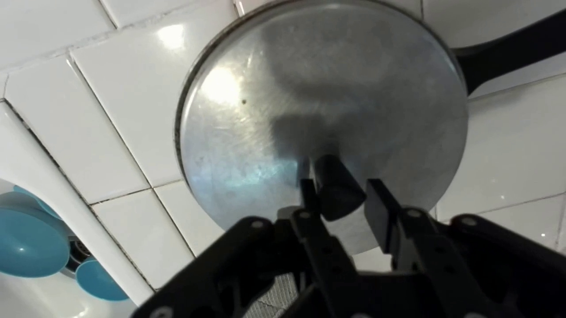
the surface at (43, 232) depth value: 19.5 inches
nearer item, the lid seen at (376, 106) vs the surface at (186, 217): the lid seen at (376, 106)
point-to-point distance the surface at (91, 107)–the black knob seen at (338, 191): 7.3 inches
the surface at (395, 73) distance from lens: 5.8 inches
